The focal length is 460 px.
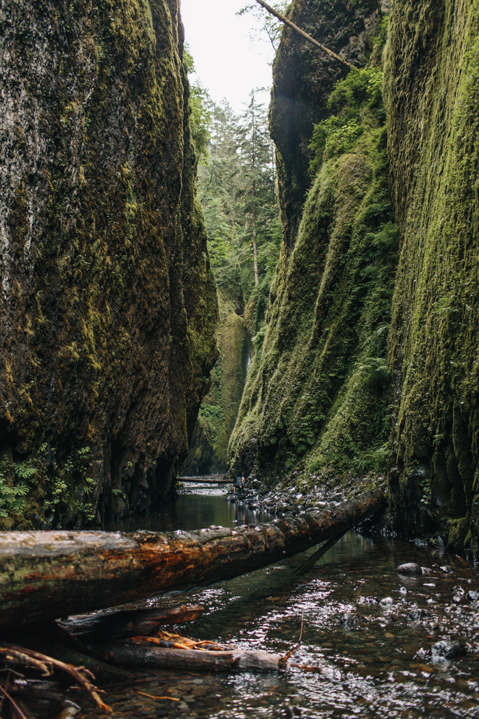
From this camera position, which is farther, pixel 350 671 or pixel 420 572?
pixel 420 572

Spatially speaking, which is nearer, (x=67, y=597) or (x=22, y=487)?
(x=67, y=597)

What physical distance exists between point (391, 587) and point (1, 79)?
29.0 feet

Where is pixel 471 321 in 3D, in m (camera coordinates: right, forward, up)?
(3.04, 6.05, 0.50)

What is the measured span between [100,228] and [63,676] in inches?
364

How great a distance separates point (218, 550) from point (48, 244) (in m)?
6.09

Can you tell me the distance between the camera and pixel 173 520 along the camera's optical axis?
12227 mm

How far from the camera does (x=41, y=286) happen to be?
779cm

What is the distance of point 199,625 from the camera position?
4391 mm

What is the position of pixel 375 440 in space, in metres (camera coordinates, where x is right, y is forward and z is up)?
(3.29, 11.19, -1.96)

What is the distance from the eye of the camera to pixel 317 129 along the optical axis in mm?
20344

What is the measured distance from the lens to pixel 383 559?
22.5 ft

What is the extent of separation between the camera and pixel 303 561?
722 centimetres

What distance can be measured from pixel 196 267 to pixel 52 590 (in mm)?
19147

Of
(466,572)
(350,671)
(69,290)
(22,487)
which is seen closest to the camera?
(350,671)

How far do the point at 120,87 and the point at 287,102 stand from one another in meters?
12.5

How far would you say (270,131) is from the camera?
2344 centimetres

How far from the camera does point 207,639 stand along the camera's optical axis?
4.04 meters

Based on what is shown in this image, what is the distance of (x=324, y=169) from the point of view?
18.7 m

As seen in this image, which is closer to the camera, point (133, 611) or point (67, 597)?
point (67, 597)

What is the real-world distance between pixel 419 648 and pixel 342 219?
46.7 ft

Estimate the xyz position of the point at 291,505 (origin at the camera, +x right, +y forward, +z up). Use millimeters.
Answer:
(1359, 11992, -3776)

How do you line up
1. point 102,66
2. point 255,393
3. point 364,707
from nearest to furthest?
point 364,707
point 102,66
point 255,393
